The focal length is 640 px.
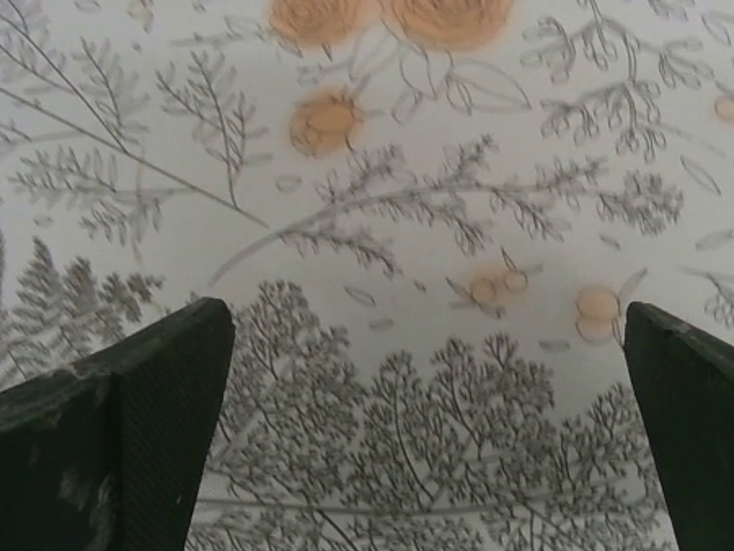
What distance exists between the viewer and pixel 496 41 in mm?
186

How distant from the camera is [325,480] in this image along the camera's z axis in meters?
0.167

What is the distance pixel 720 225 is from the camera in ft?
0.547

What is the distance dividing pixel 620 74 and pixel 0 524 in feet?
0.583

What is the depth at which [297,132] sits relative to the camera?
7.38 inches

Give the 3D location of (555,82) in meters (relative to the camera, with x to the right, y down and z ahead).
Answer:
(0.055, -0.057, 0.181)

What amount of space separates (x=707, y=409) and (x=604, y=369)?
0.202 ft

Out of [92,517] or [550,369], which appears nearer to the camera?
[92,517]

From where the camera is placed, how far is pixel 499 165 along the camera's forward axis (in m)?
0.178

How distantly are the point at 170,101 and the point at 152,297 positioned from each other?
60 millimetres

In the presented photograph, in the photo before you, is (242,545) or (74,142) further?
(74,142)

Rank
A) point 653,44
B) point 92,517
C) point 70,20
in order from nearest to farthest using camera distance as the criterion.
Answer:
point 92,517 → point 653,44 → point 70,20

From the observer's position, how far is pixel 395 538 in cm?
16.2

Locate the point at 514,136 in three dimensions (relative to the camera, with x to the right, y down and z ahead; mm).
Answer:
(42, -40, 179)

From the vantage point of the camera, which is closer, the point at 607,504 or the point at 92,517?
the point at 92,517

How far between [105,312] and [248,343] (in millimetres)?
42

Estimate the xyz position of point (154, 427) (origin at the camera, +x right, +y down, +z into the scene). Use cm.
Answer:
(-3.3, 2.4, 10.5)

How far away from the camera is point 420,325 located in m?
0.172

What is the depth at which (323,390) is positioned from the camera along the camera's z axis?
17.1cm

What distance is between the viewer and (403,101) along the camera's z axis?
0.185 metres

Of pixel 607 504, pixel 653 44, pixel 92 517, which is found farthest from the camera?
pixel 653 44

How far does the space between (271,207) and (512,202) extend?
0.224 ft

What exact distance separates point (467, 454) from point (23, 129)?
161 millimetres
